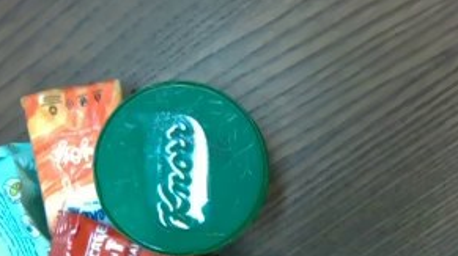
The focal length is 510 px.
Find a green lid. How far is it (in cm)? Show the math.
Position in the image: (183, 156)
Opposite edges: (118, 107), (242, 230)
Size in pixels = √((242 - 118)² + (230 - 107)²) = 175 px
Real size ≈ 6.6 cm
Depth = focal length × real size / size in pixels = 510 × 6.6 / 175 = 19.2 cm
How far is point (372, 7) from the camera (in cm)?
26.4
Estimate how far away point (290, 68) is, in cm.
26.8
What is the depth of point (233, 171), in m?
0.188
